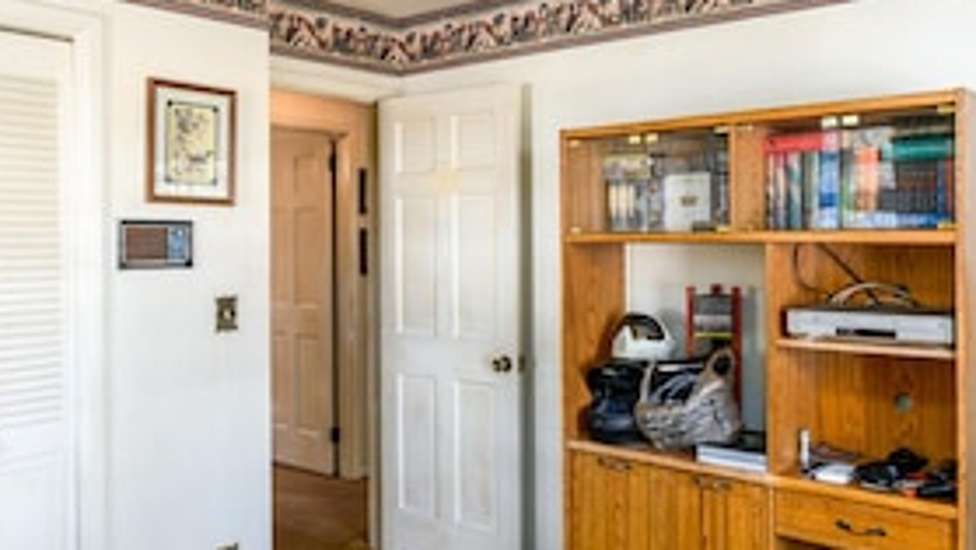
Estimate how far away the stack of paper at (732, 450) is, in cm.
290.0
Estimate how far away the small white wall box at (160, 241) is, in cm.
301.6
